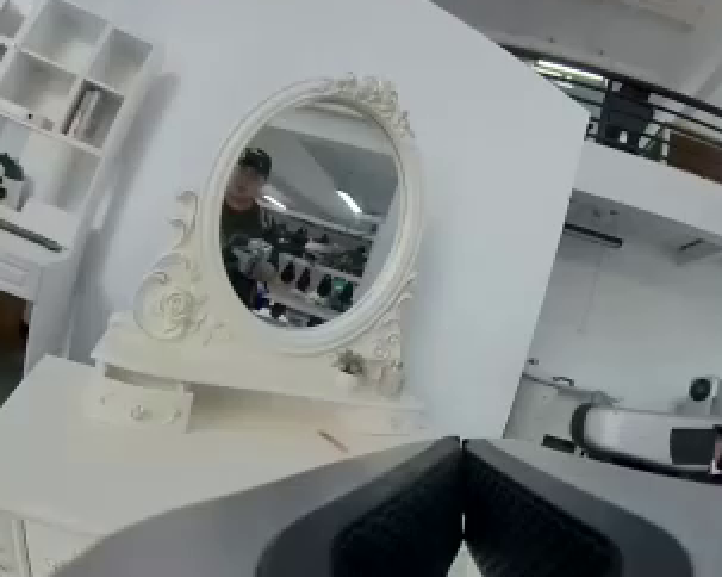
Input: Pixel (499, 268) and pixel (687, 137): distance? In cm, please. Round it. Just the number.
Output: 315
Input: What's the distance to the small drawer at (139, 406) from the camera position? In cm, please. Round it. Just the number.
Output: 56
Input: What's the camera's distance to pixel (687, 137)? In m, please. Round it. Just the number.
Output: 2.32
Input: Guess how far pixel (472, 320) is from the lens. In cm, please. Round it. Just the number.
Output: 113
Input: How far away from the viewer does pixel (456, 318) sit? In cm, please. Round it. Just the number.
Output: 113
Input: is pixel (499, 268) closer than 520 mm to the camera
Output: nope
